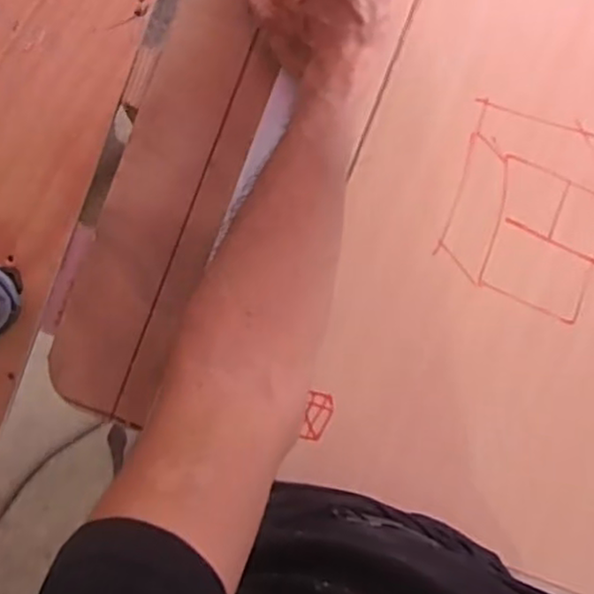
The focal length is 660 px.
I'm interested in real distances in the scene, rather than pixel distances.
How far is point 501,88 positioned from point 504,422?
0.28 meters

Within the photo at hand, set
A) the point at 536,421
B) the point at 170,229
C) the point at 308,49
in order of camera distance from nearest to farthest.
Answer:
the point at 308,49
the point at 170,229
the point at 536,421

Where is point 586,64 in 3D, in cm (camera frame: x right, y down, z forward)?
(23.0, -19.4, 58.6)

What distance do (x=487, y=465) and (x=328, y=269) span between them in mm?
302

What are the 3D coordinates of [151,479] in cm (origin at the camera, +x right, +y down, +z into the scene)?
(-6.7, 8.1, 30.3)

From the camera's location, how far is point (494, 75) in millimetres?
576

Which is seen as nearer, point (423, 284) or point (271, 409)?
point (271, 409)

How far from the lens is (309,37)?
1.585 feet

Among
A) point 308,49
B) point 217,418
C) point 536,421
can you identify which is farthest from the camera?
point 536,421

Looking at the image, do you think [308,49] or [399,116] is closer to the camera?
[308,49]

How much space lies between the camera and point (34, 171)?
1.673ft

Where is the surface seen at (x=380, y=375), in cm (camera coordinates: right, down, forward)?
(6.5, 6.3, 60.7)

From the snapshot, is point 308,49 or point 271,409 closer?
point 271,409

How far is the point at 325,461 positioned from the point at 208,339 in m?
0.28

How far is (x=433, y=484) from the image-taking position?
63.1 centimetres

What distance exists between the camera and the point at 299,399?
0.38 metres

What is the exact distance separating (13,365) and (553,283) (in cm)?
46.4

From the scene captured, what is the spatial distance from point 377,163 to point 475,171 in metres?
0.08

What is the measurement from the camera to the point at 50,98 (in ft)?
1.66

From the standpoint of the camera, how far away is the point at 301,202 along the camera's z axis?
1.345 ft

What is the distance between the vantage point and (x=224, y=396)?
0.35 meters

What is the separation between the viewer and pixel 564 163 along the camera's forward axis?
60.3cm

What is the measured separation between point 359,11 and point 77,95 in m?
0.23
